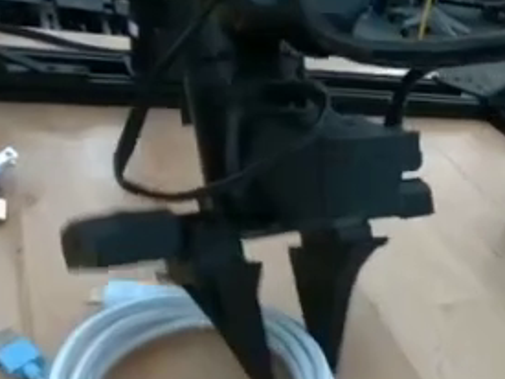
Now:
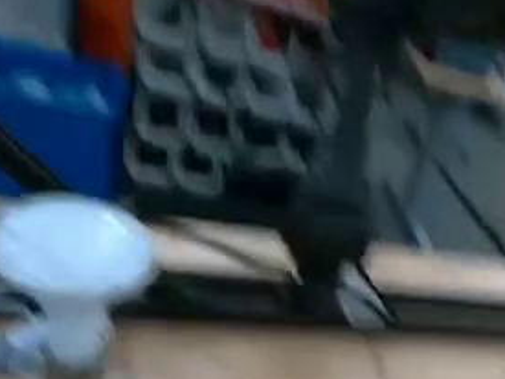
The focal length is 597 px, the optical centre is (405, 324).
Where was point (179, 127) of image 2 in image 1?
hidden
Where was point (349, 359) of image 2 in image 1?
hidden
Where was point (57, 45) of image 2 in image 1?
out of view
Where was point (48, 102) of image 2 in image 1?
out of view
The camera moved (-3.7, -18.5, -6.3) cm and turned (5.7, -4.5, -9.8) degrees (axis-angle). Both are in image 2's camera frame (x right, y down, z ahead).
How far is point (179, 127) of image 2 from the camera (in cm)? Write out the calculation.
Same point in image 1: hidden, so can't triangulate
Estimated depth ≈ 203.2 cm
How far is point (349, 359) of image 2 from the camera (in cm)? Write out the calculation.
Same point in image 1: hidden, so can't triangulate
Estimated depth ≈ 62.6 cm
